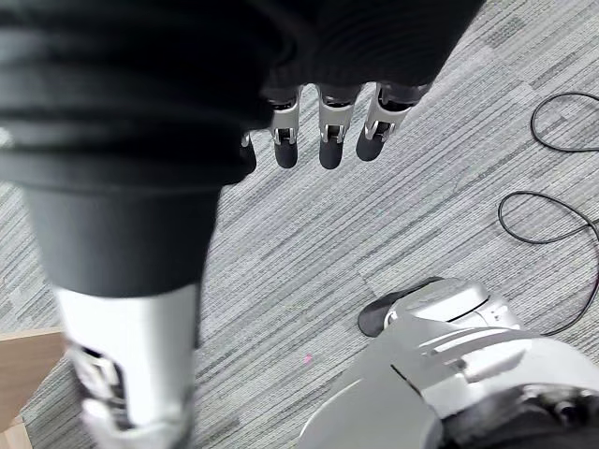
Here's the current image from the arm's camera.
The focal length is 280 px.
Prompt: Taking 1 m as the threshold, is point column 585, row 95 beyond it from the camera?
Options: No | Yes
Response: No

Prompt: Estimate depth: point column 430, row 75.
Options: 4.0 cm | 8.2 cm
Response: 8.2 cm

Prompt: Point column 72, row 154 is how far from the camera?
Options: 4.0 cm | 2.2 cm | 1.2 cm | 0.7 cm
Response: 4.0 cm

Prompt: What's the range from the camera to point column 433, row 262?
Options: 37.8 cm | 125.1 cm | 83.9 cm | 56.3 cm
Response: 56.3 cm

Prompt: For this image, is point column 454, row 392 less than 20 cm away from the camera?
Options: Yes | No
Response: Yes

